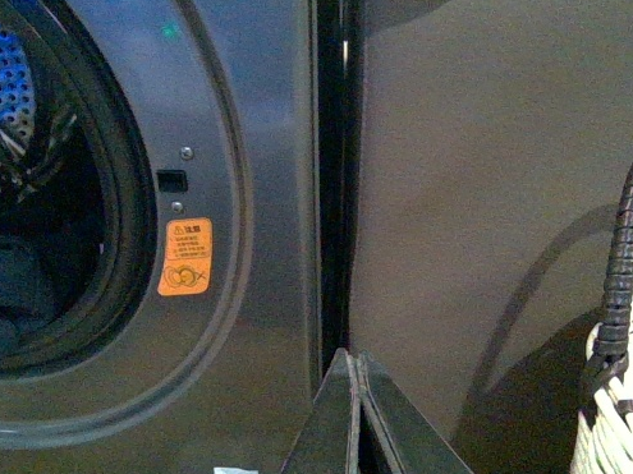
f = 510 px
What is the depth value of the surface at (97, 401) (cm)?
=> 40.8 cm
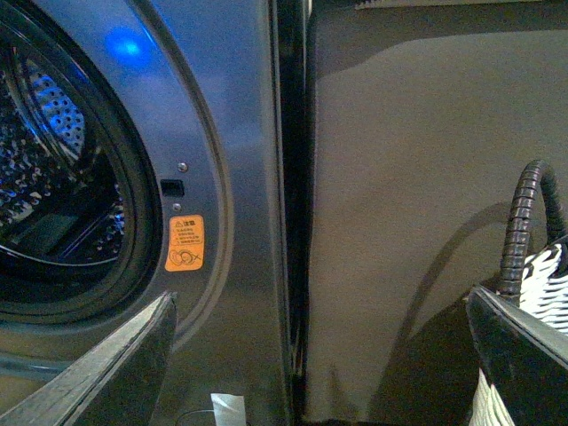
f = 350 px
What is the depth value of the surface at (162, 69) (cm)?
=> 23.7 cm
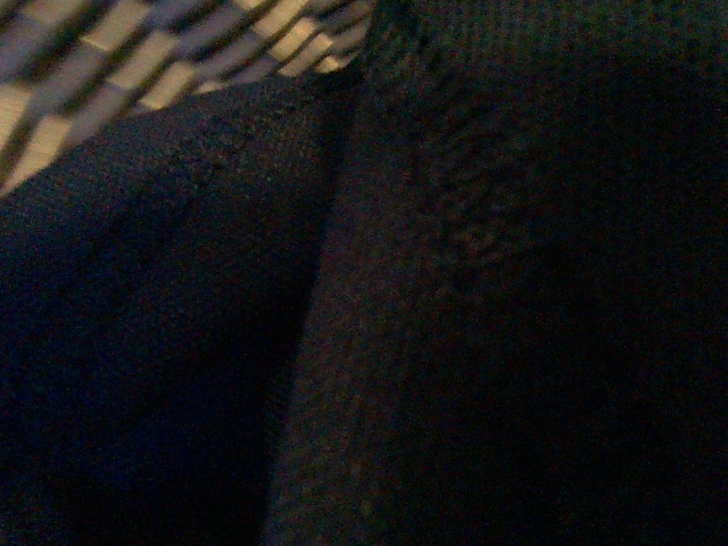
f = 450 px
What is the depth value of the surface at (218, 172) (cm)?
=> 6.7 cm
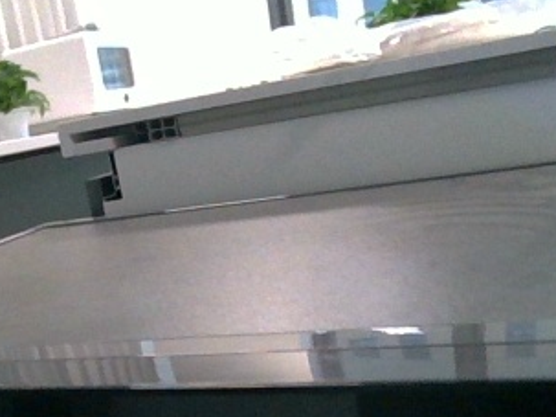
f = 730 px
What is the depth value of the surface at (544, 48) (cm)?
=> 73.8 cm
